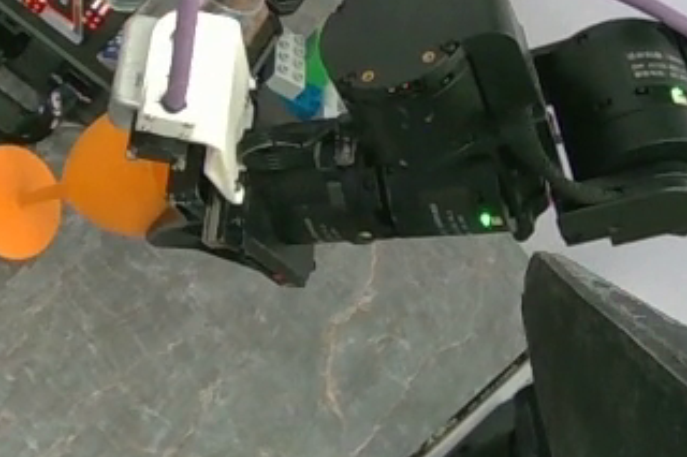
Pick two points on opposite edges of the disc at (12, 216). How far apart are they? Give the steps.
Actual size ~ 7.5 cm
Edges: (12, 146), (12, 260)
Size in the image = 260 - 146 = 114 px
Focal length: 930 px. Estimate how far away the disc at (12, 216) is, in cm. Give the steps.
Distance from the camera = focal length * actual size / size in the image = 930 * 7.5 / 114 = 61.2 cm
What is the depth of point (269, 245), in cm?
40.8
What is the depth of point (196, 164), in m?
0.377
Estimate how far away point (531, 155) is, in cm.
34.1
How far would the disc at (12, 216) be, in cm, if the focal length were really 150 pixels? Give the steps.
Distance from the camera = focal length * actual size / size in the image = 150 * 7.5 / 114 = 9.9 cm
